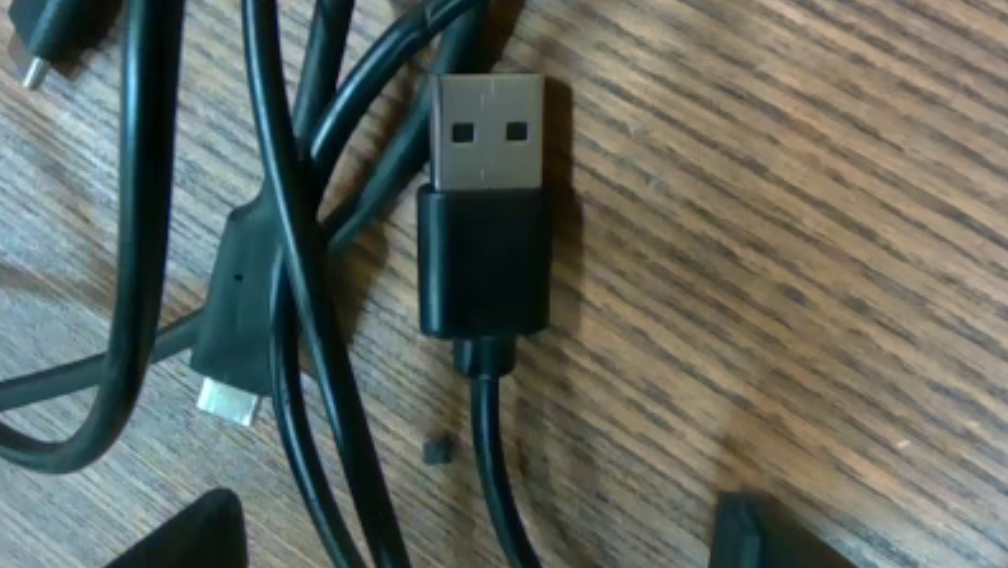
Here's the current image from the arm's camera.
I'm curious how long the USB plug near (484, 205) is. around 2.9 centimetres
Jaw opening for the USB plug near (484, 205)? around 1.4 centimetres
